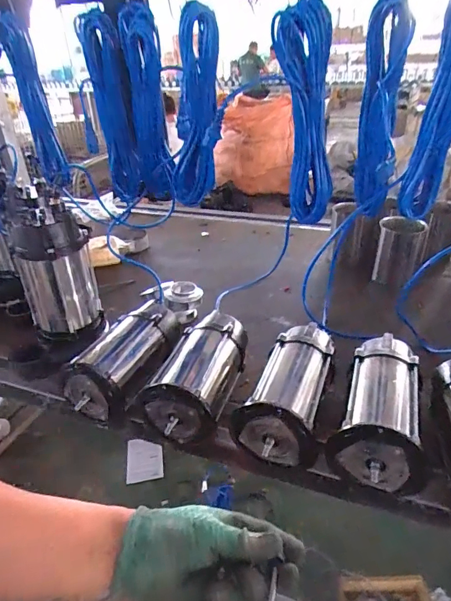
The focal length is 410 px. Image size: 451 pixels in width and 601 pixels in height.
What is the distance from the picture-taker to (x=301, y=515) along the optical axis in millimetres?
1455

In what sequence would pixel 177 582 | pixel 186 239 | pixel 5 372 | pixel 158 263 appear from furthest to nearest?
1. pixel 186 239
2. pixel 158 263
3. pixel 5 372
4. pixel 177 582

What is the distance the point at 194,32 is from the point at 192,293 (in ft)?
1.817

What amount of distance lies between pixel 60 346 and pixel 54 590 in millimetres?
582

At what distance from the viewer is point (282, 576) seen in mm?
334

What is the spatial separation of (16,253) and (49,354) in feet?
0.699

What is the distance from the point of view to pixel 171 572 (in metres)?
0.342

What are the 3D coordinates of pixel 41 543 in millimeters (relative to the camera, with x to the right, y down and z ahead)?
(-150, 198, 334)

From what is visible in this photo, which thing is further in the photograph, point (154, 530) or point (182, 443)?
point (182, 443)

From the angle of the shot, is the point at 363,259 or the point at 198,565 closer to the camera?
the point at 198,565

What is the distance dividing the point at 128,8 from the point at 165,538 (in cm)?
79.0

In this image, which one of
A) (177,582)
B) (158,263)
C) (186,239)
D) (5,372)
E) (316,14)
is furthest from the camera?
(186,239)

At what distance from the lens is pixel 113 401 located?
28.96 inches

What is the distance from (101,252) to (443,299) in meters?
1.052

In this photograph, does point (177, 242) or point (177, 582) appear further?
point (177, 242)

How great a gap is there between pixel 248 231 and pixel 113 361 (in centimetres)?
94.6

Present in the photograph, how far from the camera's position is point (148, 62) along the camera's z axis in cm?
82.0

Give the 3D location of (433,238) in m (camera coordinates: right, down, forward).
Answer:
(0.618, -0.184, 1.223)

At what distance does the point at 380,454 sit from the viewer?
1.946 feet

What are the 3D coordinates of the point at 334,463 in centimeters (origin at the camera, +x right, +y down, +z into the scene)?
(16.6, 25.0, 62.8)

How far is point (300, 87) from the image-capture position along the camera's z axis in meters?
0.706

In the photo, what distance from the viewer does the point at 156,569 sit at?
34.2 centimetres

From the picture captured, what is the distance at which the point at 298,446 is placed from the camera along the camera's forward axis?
638 millimetres
